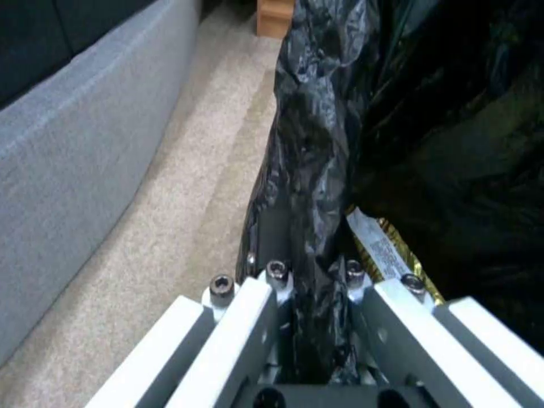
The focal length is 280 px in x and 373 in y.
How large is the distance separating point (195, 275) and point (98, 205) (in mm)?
158

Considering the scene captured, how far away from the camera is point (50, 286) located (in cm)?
34.4

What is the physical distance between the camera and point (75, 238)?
0.366 m

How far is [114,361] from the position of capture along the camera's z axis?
326 mm

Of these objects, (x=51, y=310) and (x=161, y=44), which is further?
(x=161, y=44)

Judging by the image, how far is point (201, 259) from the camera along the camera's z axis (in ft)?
1.368

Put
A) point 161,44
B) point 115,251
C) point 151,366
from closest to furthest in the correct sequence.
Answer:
point 151,366, point 115,251, point 161,44

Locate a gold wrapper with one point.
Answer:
[391,249]

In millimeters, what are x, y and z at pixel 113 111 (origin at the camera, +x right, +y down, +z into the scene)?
(-229, -101, 400)

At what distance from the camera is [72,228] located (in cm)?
35.8

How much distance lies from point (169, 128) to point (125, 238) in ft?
0.797

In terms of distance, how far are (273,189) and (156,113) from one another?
480mm

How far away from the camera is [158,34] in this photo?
20.42 inches

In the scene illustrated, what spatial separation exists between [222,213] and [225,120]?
230mm

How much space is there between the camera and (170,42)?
58.1 cm

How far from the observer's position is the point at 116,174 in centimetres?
42.4

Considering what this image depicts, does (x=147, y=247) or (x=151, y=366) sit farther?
(x=147, y=247)

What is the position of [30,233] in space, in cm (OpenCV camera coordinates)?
(-26.7, 2.4, 30.5)
